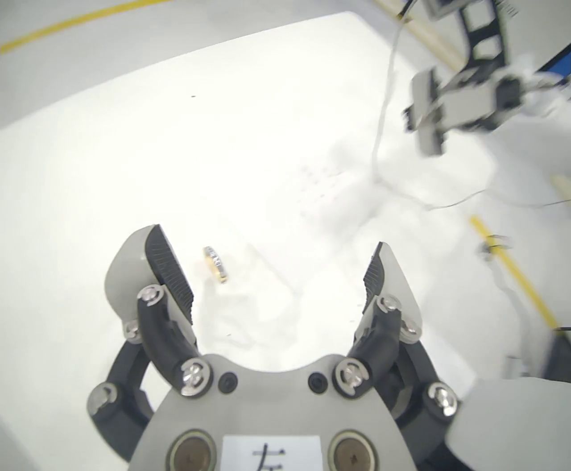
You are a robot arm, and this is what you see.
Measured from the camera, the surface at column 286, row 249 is 31 centimetres away.
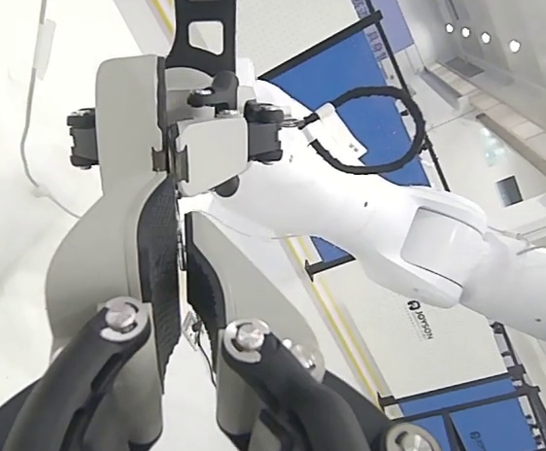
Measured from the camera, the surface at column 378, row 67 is 291 centimetres away.
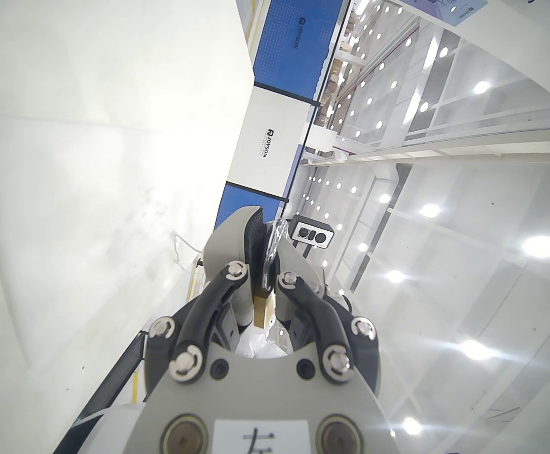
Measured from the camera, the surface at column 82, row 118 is 13 centimetres away.
